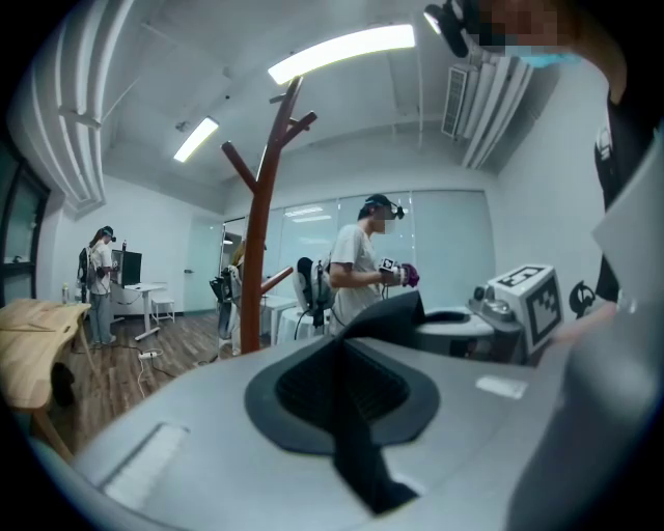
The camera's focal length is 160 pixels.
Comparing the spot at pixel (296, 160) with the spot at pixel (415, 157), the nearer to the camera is the spot at pixel (415, 157).
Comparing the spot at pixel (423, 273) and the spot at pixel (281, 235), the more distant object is the spot at pixel (281, 235).
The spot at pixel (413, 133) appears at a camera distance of 2.10 m.
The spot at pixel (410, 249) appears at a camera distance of 2.04 m.
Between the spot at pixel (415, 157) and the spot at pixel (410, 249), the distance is 1.55 m.
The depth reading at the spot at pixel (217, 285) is 2.30 m.
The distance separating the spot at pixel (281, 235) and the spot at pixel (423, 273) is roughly 2.44 m.
